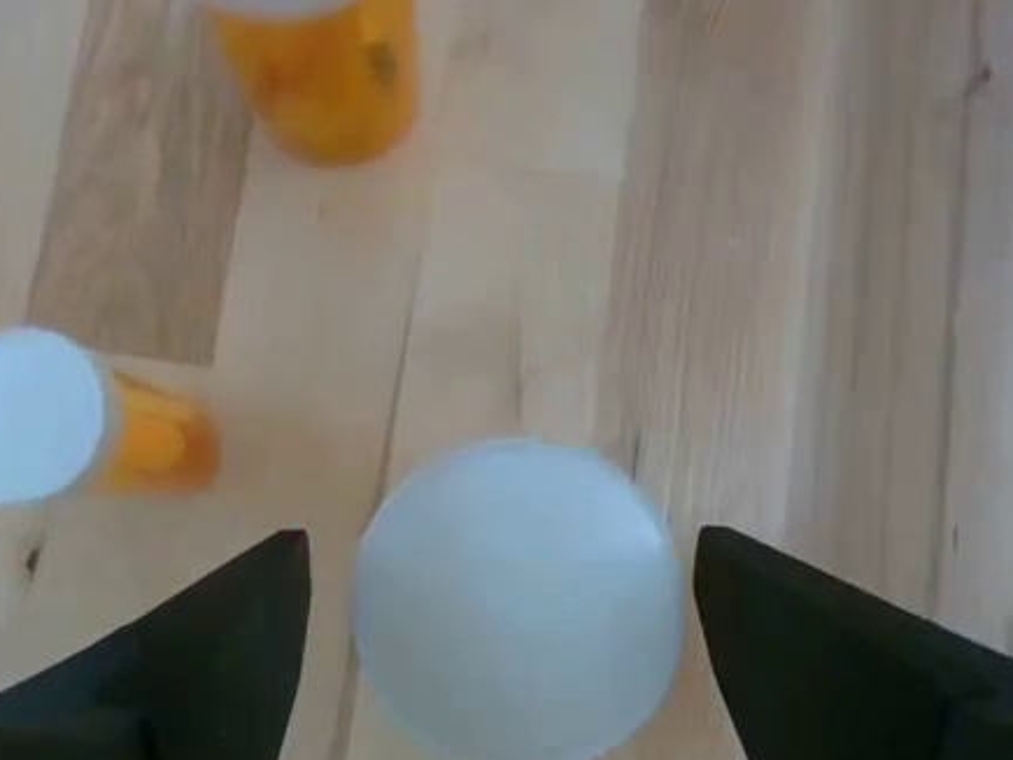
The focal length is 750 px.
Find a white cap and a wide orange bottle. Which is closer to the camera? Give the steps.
White cap: at (22, 418), depth ≈ 11.2 cm
Wide orange bottle: at (322, 54), depth ≈ 13.3 cm
Comparison: 11.2 < 13.3
Closer: white cap
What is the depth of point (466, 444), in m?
0.172
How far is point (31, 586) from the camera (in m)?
0.172
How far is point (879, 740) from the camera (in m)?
0.065
